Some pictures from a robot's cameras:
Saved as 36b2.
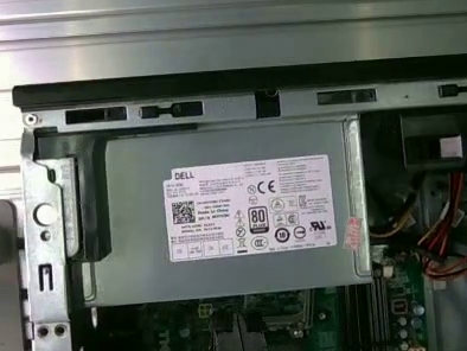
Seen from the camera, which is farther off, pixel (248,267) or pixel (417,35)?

Pixel (417,35)

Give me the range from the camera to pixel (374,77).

8.4 inches

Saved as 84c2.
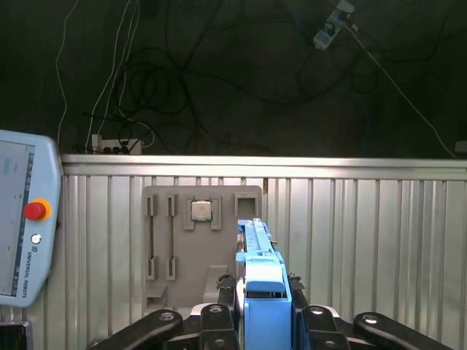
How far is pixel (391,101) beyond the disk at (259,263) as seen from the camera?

46.6 inches

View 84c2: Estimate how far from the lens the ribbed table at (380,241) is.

20.3 inches

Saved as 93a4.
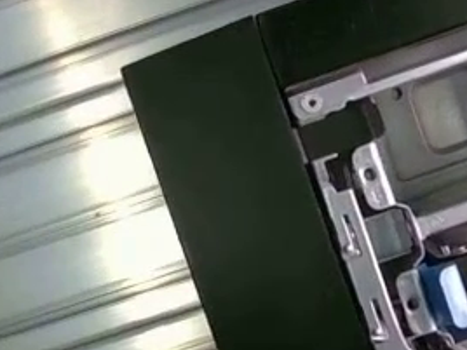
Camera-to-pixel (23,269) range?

14.2 inches

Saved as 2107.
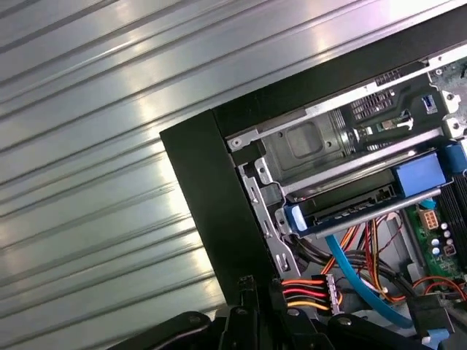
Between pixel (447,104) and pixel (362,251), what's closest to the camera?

Pixel (447,104)

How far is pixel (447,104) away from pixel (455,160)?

1.4 inches

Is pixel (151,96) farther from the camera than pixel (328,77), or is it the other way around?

Pixel (151,96)

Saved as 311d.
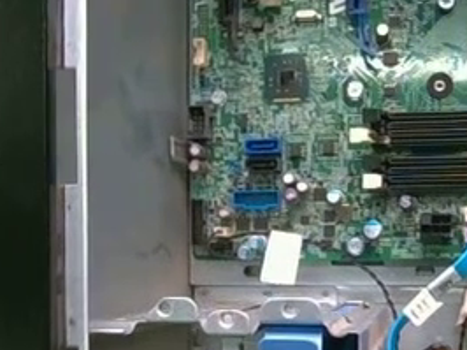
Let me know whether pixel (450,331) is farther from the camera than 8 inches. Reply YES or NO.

YES

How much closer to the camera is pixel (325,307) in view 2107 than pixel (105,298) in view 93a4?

7.0 inches

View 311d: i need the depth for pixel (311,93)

13.5 inches

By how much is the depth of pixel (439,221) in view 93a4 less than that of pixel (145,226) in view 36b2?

1.2 inches

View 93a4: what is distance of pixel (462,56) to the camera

6.7 inches

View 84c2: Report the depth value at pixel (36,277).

19.1 inches

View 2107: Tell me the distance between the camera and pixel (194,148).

7.0 inches

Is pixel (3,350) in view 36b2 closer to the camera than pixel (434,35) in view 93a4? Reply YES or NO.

NO

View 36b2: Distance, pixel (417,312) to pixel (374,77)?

8.8 inches

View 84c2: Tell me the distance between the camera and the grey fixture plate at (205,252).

20.1 inches

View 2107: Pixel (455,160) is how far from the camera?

7.0 inches

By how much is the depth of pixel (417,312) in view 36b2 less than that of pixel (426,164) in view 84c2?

5.7 inches

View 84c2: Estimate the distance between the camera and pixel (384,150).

52.9 inches

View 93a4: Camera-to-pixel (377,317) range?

6.8 inches

